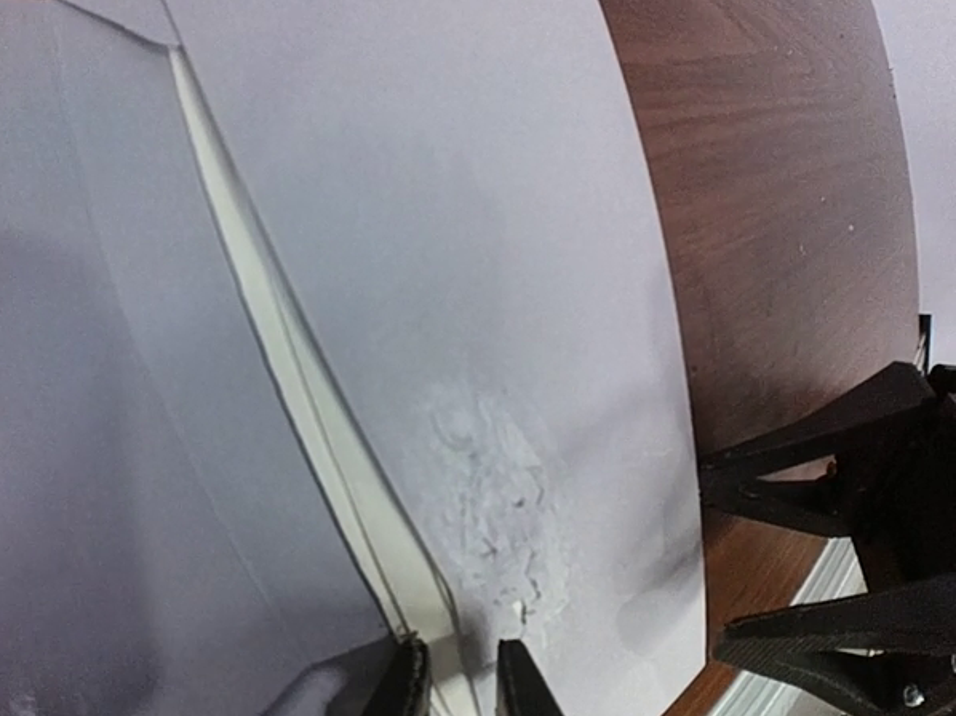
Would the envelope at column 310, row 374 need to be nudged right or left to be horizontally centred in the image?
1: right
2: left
1
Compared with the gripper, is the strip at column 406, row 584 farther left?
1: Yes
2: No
1
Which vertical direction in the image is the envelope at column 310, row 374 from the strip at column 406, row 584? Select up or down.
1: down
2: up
2
